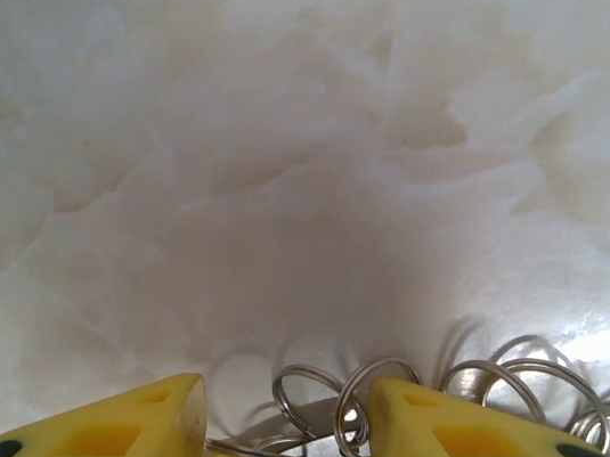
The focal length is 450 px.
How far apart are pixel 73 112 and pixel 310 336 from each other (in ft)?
0.228

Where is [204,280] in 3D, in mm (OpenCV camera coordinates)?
(-22, 12, 98)

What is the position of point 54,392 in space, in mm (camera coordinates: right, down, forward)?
(-63, 41, 108)

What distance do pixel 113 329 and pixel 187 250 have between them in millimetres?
28

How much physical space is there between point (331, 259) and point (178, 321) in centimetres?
3.8

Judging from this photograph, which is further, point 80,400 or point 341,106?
point 80,400

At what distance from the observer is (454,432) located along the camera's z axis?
0.074m

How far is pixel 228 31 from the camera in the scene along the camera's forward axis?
8.5 cm

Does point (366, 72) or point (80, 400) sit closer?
point (366, 72)

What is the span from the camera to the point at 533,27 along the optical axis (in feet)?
0.267

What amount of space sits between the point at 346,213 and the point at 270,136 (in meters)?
0.022

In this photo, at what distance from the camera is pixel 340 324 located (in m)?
0.098

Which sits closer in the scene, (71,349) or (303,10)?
(303,10)

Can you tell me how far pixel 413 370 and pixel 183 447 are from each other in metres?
0.051

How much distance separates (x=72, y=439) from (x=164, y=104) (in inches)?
2.46

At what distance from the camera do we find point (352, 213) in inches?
3.61

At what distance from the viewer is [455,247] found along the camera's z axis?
92 mm

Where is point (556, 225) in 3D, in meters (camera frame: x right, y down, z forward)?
(0.049, -0.001, 0.089)

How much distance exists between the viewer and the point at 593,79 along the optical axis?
0.271 ft

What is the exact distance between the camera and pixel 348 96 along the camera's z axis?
87mm

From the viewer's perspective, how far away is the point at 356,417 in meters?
0.102
